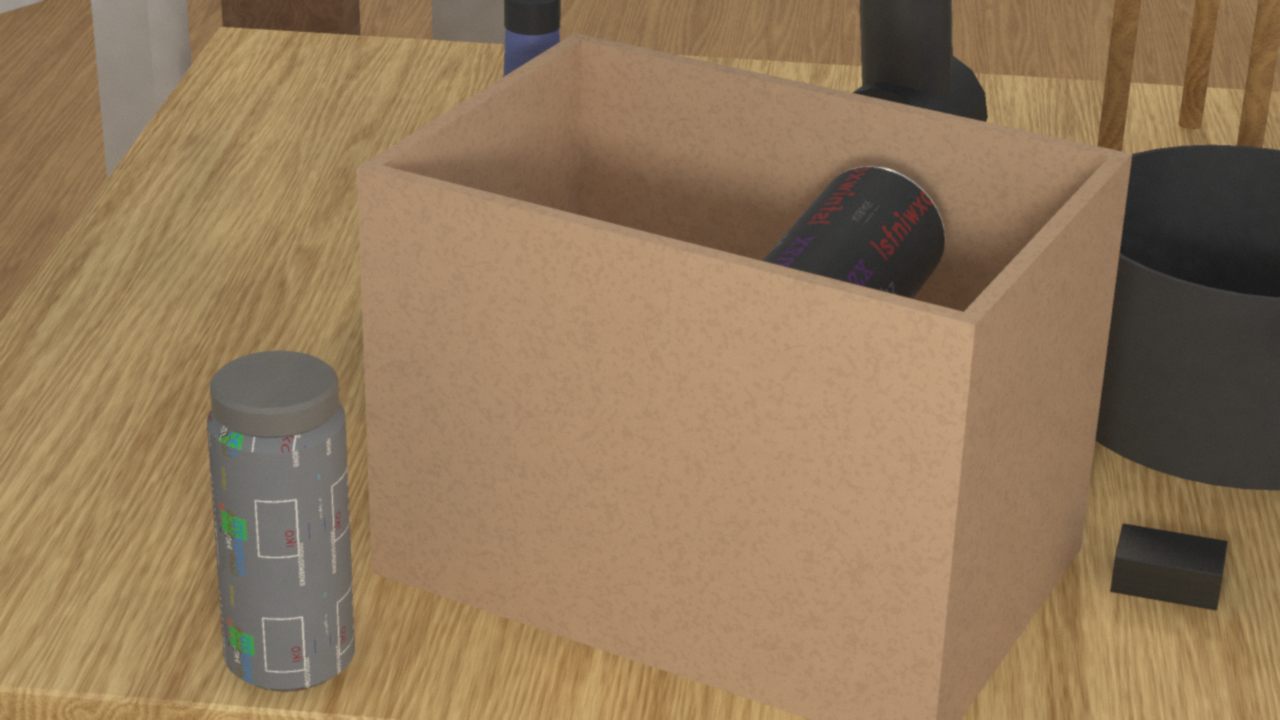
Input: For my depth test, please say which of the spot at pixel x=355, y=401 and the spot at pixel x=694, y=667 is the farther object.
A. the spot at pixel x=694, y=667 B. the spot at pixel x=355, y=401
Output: B
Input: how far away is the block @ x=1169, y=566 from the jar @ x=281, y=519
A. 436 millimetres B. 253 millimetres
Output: A
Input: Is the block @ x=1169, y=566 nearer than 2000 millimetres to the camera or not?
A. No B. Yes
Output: B
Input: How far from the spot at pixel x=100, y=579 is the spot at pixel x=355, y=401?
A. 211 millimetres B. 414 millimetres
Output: A
